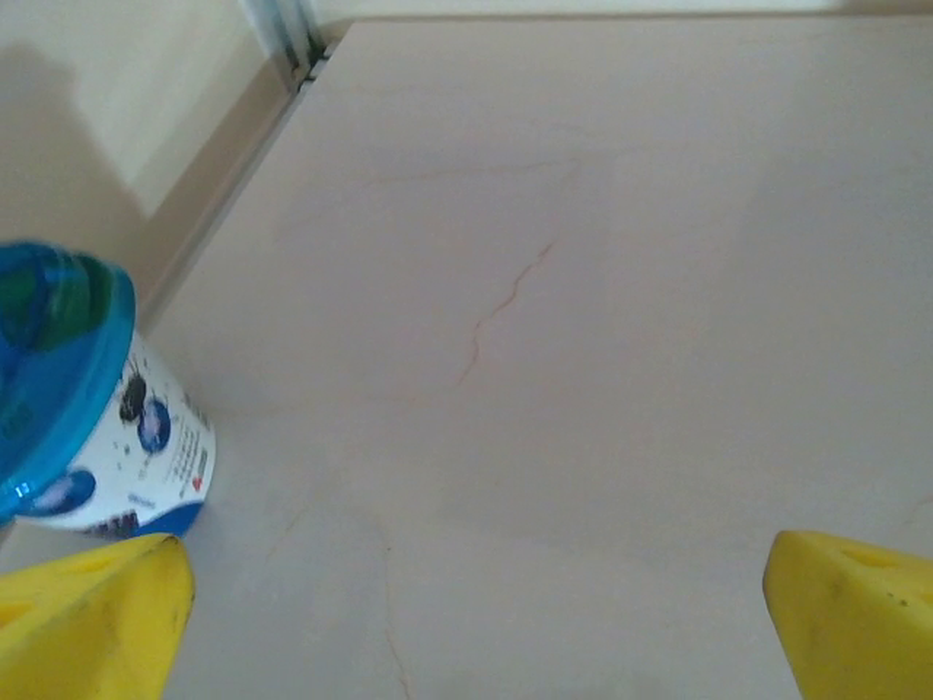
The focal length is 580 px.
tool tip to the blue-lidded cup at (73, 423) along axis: 7 centimetres.
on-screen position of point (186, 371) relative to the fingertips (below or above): Above.
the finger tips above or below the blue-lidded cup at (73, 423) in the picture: Below.
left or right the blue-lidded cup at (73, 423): Left.
